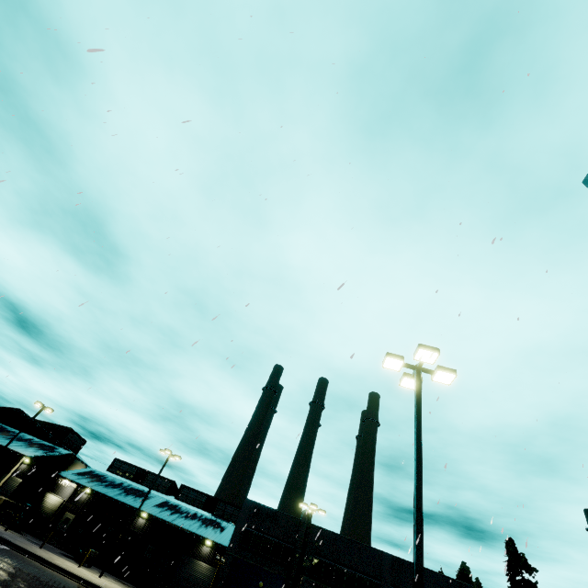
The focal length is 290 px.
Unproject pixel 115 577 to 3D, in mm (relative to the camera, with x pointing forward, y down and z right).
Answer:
(30047, 28967, -18263)

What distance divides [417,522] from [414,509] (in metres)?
0.30

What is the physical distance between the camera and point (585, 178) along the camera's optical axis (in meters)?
6.61

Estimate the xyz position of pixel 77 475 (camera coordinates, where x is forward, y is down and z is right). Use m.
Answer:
(38.69, 23.88, -28.47)

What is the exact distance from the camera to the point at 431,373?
34.8ft

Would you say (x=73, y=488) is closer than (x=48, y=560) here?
No

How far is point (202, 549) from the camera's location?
121 ft

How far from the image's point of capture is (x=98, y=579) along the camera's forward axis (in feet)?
76.1

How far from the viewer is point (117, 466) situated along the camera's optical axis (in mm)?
46188

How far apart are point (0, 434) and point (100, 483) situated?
1391 centimetres

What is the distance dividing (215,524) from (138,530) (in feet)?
33.6

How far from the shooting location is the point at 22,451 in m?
33.9

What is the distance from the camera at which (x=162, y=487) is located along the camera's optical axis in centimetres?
4431

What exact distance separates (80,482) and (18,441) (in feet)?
30.5

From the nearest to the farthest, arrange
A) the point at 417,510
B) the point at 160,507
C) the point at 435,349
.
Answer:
the point at 417,510 → the point at 435,349 → the point at 160,507

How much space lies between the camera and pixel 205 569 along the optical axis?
35812 mm

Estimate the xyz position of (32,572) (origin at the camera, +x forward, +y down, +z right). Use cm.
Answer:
(1742, 1652, -1549)

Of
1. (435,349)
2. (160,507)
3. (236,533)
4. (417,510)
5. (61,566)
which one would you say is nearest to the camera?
(417,510)

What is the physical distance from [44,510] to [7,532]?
1470cm

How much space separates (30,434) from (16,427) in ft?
8.75

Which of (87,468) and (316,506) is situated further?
(87,468)

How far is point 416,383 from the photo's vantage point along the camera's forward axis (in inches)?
402
